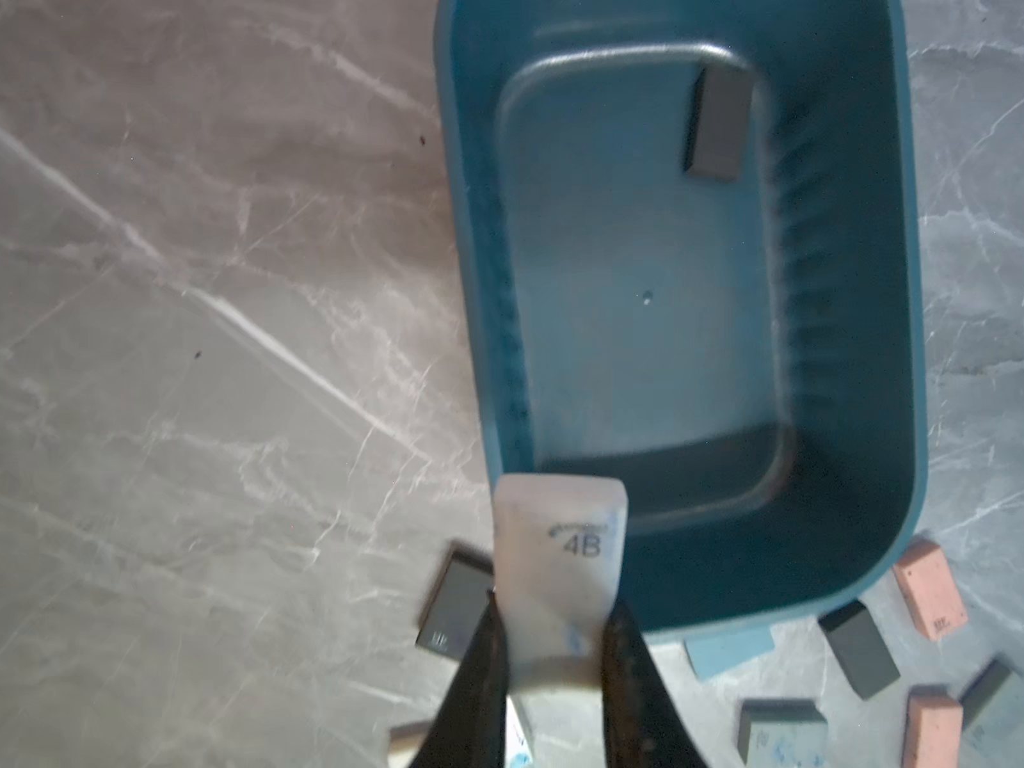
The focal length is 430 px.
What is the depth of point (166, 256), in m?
0.196
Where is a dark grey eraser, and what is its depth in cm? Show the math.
Pixel: (850, 630)
Opposite edges: (837, 661), (882, 639)
Size in pixels = sqrt((882 - 837)^2 + (661 - 639)^2) = 50 px
True size: about 2.7 cm
Depth = focal length * true size / size in pixels = 430 * 2.7 / 50 = 23.2 cm
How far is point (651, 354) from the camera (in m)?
0.214
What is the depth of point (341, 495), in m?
0.210
